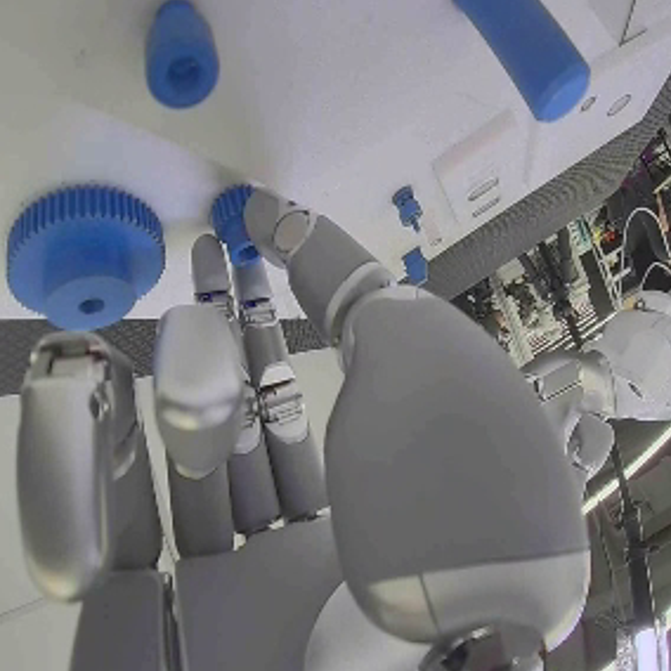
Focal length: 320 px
Question: Compare the depth of the blue gear at [86, 253] and the blue cylinder at [518, 29]; which is closer to the camera?
Answer: The blue cylinder

Question: Of the two, pixel [116, 180] and the blue peg at [183, 48], which is closest to the camera?
Answer: The blue peg at [183, 48]

Question: Length of the straight line joining the blue peg at [183, 48] and pixel [386, 121] in cm?
Answer: 9.6 centimeters

Question: how far away is pixel [235, 69] from the camera in this shot
Answer in cm.
Answer: 6.9 centimeters

Question: Give the 3D distance separating the blue cylinder at [518, 29] and the blue gear at [86, 253]. Answer in cm.
Answer: 13.5 centimeters

Question: Between pixel [520, 157] and pixel [235, 69], how far is it in cm?
Answer: 19.6 centimeters

